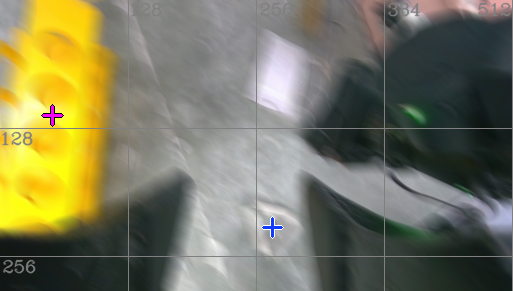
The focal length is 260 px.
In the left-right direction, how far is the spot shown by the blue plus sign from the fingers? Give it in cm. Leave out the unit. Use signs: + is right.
2.7
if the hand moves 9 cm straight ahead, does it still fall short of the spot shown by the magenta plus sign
no
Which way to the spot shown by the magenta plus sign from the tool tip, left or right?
left
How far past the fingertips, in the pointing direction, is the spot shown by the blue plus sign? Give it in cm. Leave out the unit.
4.9
